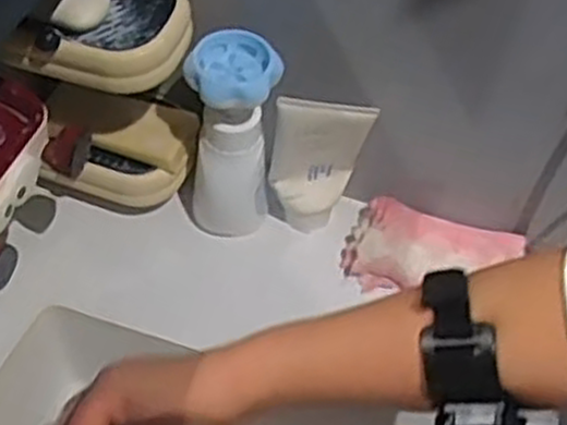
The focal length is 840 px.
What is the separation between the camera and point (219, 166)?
687 millimetres

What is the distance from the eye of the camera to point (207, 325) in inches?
27.66

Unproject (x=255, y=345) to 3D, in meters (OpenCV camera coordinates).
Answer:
(-0.016, 0.073, 0.475)

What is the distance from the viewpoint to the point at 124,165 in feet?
2.344

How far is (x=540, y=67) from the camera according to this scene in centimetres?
63.7

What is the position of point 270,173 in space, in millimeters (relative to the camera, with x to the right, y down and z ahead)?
(-11, -34, 713)

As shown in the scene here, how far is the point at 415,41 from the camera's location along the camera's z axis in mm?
649

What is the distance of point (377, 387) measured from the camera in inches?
17.90

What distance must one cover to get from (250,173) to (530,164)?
0.231 meters

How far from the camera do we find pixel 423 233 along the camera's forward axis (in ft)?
2.414

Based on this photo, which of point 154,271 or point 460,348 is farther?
point 154,271

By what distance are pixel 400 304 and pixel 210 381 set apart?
112 millimetres

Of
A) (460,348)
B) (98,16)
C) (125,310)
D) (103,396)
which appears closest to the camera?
(460,348)

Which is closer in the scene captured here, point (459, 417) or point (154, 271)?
point (459, 417)

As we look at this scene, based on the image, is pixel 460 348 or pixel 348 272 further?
pixel 348 272

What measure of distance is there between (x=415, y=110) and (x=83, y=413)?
36.5 centimetres

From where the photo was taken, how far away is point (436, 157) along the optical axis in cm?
72.7

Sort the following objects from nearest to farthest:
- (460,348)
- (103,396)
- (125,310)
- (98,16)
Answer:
(460,348)
(103,396)
(98,16)
(125,310)

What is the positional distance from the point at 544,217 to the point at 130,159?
13.72 inches

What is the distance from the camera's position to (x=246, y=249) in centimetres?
74.6

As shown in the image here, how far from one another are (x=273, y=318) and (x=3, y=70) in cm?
30.2

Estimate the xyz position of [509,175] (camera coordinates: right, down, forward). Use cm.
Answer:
(18.9, -3.2, 72.0)

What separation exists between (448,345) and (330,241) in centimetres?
32.8
